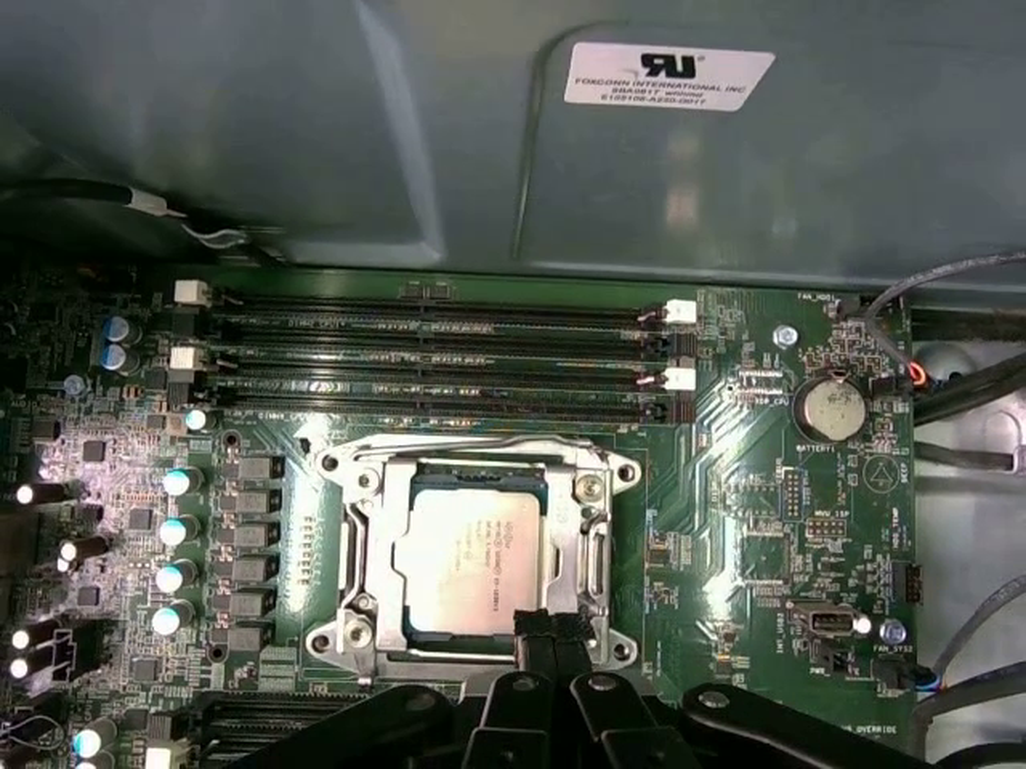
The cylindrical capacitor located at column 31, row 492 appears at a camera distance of 18.5 centimeters.
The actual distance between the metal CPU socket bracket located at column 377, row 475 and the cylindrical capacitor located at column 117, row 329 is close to 9.2 centimeters.
